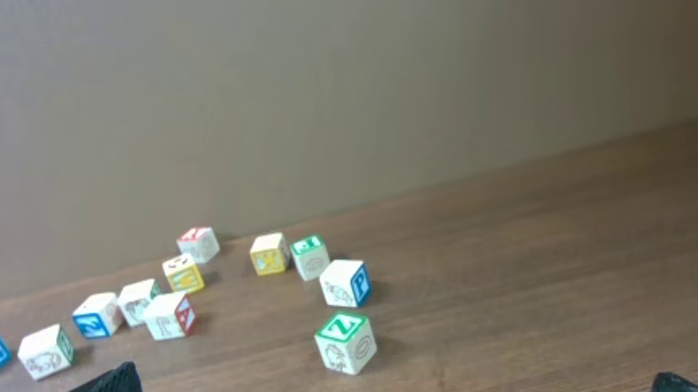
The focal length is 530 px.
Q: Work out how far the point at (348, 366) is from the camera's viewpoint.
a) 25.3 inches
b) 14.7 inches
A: b
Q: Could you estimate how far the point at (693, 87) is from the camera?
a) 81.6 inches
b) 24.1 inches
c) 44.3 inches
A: b
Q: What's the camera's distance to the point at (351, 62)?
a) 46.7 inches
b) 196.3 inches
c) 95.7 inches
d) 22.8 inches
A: d
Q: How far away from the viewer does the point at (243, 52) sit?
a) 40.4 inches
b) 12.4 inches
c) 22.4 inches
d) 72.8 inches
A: c
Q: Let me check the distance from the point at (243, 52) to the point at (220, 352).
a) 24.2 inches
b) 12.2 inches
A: b
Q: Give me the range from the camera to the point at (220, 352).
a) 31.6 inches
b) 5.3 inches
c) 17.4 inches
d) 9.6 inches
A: c
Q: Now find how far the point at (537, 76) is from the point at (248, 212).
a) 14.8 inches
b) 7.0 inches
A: a
